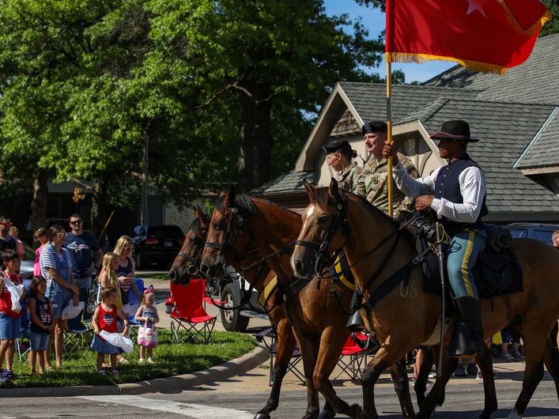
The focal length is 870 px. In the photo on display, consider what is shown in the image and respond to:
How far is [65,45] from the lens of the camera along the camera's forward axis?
31.5 metres

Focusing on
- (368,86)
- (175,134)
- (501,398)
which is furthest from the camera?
(175,134)

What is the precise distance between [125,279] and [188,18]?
15675mm

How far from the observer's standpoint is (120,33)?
31459 millimetres

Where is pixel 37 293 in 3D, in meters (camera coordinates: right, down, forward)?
(-3.35, 1.17, 12.20)

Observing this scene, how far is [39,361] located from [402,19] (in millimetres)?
6874

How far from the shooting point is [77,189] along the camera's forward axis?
33.9m

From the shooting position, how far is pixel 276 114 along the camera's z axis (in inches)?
1373

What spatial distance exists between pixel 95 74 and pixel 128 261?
1813cm

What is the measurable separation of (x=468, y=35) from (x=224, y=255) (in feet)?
12.6

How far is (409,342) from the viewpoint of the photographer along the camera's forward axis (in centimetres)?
774

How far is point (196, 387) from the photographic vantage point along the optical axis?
1262 centimetres

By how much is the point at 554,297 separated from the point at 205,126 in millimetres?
25453

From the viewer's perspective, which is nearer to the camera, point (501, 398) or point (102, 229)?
point (501, 398)

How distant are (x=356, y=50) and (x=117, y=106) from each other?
948 cm

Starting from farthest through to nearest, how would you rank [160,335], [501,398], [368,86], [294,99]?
[294,99]
[368,86]
[160,335]
[501,398]

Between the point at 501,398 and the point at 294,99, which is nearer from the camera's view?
the point at 501,398

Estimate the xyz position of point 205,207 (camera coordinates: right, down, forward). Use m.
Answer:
(-5.14, -0.14, 60.58)

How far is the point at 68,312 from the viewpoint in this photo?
43.1 feet

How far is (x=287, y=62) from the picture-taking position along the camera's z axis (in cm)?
2913

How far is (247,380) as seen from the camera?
43.7 feet

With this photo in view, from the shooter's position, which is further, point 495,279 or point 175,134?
point 175,134

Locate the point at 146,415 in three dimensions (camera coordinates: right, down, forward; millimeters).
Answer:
(-1477, 2291, 9761)
